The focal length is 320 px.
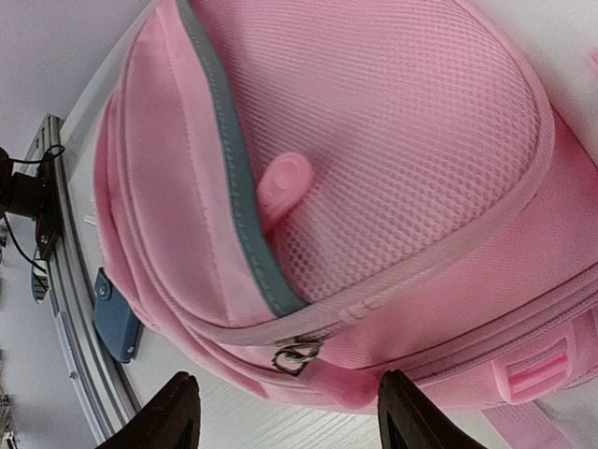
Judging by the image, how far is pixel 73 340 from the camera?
0.992 feet

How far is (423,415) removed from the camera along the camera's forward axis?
0.209 ft

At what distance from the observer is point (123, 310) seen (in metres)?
0.254

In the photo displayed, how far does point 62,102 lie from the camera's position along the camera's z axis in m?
0.469

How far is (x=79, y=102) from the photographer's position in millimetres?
460

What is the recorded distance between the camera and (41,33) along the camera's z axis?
353 mm

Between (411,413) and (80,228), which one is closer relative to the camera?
(411,413)

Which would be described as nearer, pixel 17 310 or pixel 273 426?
pixel 273 426

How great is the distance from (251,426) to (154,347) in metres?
0.111

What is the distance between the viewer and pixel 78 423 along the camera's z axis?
0.945ft

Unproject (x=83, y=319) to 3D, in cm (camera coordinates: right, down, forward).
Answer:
(-23.5, 10.6, 30.1)

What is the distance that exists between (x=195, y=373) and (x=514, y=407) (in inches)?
8.48

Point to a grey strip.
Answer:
(238, 178)

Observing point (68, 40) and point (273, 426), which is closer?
point (273, 426)

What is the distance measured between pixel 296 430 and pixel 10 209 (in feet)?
1.541

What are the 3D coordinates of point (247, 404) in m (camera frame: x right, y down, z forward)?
(-0.031, 0.123, 0.197)

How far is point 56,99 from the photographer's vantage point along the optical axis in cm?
45.8

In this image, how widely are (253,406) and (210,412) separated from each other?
0.139ft
